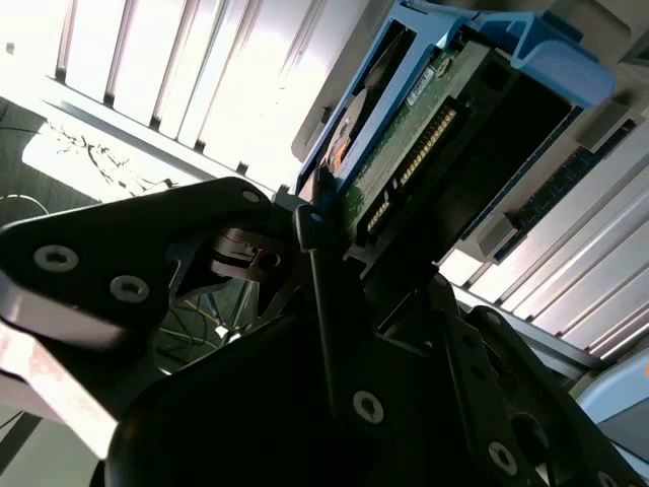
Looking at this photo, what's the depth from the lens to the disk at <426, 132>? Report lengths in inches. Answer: The depth is 4.2 inches.
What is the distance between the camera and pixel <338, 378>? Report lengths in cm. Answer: It's about 6.9 centimetres away.
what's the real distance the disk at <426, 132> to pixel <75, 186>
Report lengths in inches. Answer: 58.6 inches
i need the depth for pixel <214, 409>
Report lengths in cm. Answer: Looks like 6.3 centimetres.
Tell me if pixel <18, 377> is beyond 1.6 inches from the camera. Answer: Yes
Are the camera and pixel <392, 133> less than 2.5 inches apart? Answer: No
